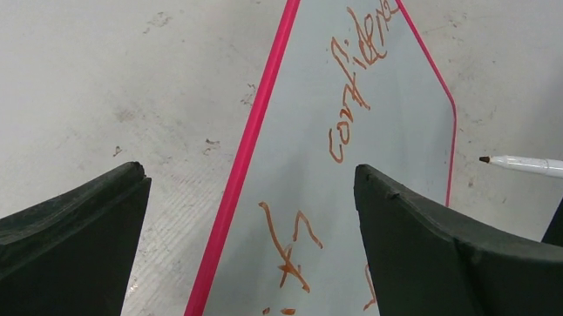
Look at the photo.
Question: Which way is the marker located at 556,168 from the fingertips, left or right, and how far?
Answer: Right 165 mm.

Question: What is the remaining forward travel for the fingers to reach the marker located at 556,168?
Answer: 32 mm.

